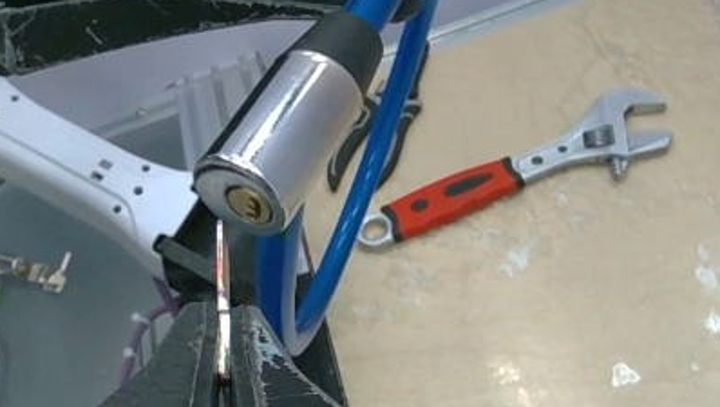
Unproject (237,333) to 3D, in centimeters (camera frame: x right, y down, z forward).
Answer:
(-1.9, 2.0, 11.9)

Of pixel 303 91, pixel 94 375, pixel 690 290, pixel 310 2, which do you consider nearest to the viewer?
pixel 303 91

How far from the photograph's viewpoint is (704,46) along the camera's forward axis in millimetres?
677

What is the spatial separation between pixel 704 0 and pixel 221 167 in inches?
25.25

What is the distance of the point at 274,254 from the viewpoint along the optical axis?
0.222 metres

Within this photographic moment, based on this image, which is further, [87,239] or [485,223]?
[87,239]

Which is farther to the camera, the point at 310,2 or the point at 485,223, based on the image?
the point at 485,223

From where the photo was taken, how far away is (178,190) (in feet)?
1.660

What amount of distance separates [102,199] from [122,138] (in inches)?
11.55

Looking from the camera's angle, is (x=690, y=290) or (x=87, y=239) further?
(x=87, y=239)

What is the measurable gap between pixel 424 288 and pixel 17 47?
434mm

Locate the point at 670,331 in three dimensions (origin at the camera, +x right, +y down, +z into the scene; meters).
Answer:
(0.199, 0.084, 0.550)

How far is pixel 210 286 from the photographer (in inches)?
19.08

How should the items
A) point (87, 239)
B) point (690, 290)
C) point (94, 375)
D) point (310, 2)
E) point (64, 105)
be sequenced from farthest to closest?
1. point (64, 105)
2. point (87, 239)
3. point (94, 375)
4. point (690, 290)
5. point (310, 2)

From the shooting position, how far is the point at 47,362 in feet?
2.059

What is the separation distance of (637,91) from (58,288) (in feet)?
1.662

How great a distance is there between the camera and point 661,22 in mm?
701

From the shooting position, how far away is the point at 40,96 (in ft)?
2.458

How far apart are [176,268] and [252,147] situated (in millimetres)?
336

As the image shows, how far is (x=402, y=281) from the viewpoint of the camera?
2.009ft

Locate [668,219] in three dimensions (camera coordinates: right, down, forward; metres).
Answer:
(0.215, 0.011, 0.597)

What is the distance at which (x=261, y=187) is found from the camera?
0.168 meters

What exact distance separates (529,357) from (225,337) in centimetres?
46.8
